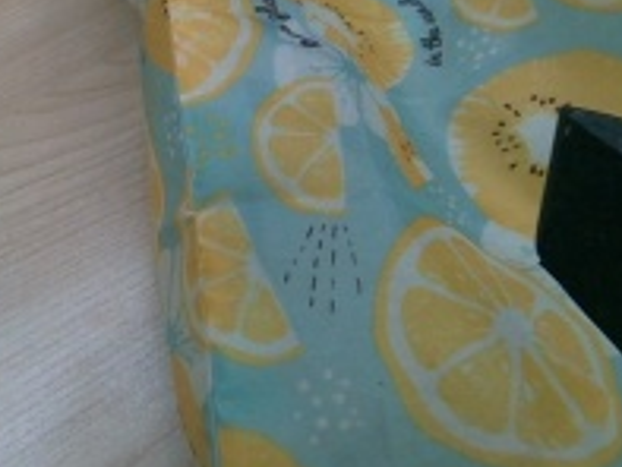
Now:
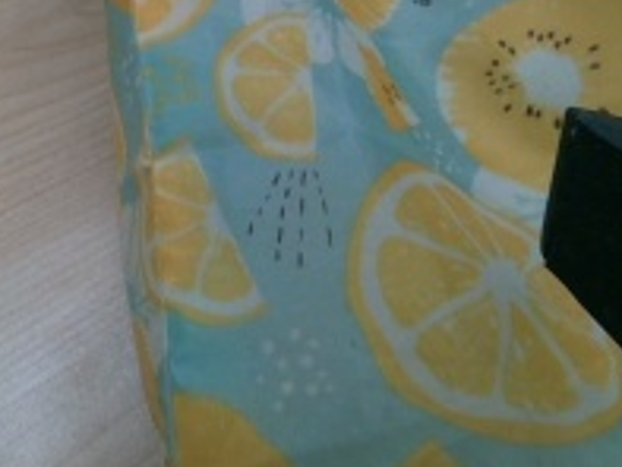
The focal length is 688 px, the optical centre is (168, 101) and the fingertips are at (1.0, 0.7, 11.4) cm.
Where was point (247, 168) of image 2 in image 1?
[283, 221]
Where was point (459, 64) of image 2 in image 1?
[468, 123]
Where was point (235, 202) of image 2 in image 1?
[272, 252]
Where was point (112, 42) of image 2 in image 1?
[149, 97]
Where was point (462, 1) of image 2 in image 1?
[470, 64]
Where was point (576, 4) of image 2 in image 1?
[574, 73]
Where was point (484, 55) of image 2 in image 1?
[491, 116]
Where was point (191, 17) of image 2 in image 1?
[228, 79]
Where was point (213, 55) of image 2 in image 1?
[249, 115]
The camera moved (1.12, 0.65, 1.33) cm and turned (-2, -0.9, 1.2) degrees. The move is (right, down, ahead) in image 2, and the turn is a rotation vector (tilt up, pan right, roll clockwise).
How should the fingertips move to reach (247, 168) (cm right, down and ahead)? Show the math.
Match in image 1: (283, 221)
Lens distortion: small
With the camera's turn undone = (283, 221) rotated by (2, 0.9, -1.2) degrees = (296, 194)
Parallax in x = 296 - 247 = 49 px
Pixels from centre = 296 - 168 = 128 px
Depth = (focal length * move right - pixels from centre * move ahead) / parallax = (688 * 1.12 - 128 * 1.33) / 49 = (770.56 - 170.24) / 49 = 600.32 / 49 = 12.3 cm
Right of the camera = (x - centre x) * depth / focal length = (247 - 168) * 12.3 / 688 = 1.4 cm
Down from the camera = (y - centre y) * depth / focal length = (168 - 101) * 12.3 / 688 = 1.2 cm
From the fingertips = (right, down, depth) - fingertips = (1.4, 1.2, 12.3) - (1.0, 0.7, 11.4) = (0.4, 0.5, 0.9) cm
Is that point where the fingertips would close? maybe
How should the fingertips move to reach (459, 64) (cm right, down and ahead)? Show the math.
Match in image 1: (468, 123)
Lens distortion: small
With the camera's turn undone = (468, 123) rotated by (2, 0.9, -1.2) degrees = (481, 93)
Parallax in y = 93 - 64 = 29 px
Pixels from centre = 93 - 101 = -8 px
Depth = (focal length * move down - pixels from centre * move ahead) / parallax = (688 * 0.65 - (-8) * 1.33) / 29 = (447.2 - (-10.64)) / 29 = 457.84 / 29 = 15.8 cm
Right of the camera = (x - centre x) * depth / focal length = (459 - 168) * 15.8 / 688 = 6.7 cm
Down from the camera = (y - centre y) * depth / focal length = (64 - 101) * 15.8 / 688 = -0.8 cm
From the fingertips = (right, down, depth) - fingertips = (6.7, -0.8, 15.8) - (1.0, 0.7, 11.4) = (5.7, -1.5, 4.4) cm
Is that point where the fingertips would close? no
